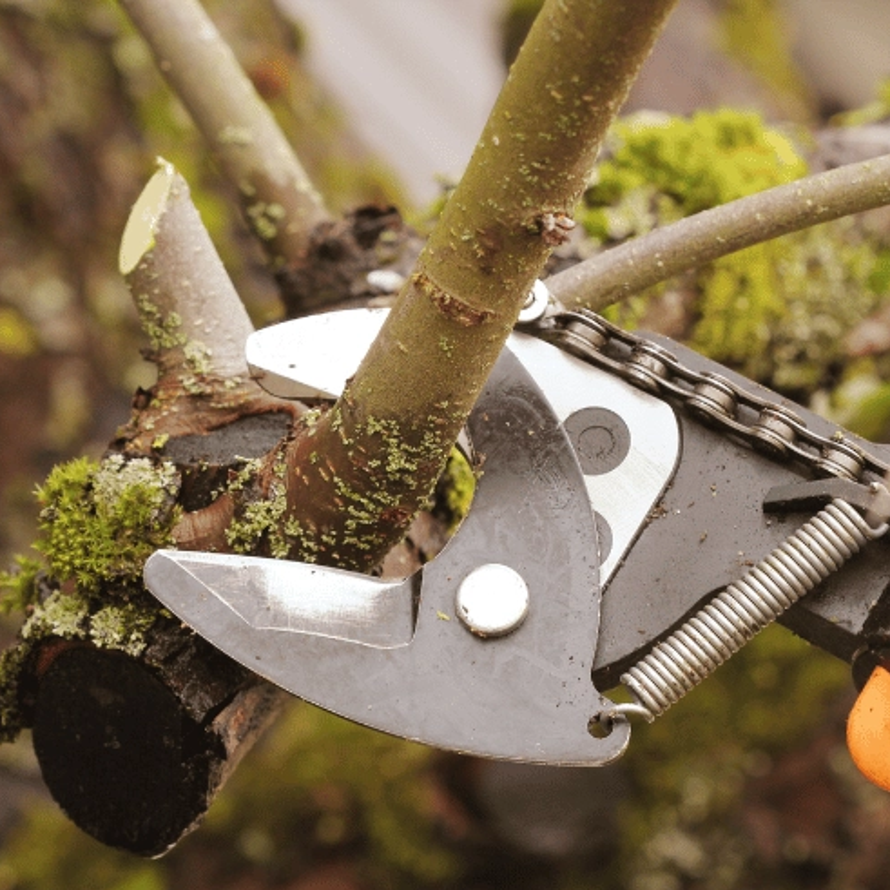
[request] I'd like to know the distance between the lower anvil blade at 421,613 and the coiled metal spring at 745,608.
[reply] Somewhere around 2.0 inches.
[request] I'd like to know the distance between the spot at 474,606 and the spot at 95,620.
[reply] Somewhere around 2.5 inches.
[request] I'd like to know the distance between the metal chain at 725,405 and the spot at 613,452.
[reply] Somewhere around 0.8 inches.
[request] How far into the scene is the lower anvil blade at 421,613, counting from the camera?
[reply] Depth: 11.7 inches.
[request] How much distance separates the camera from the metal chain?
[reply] I'd say 12.4 inches.
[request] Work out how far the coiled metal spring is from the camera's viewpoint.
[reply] The coiled metal spring sits about 11.8 inches away.
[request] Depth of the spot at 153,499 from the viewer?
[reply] It's roughly 12.5 inches from the lens.
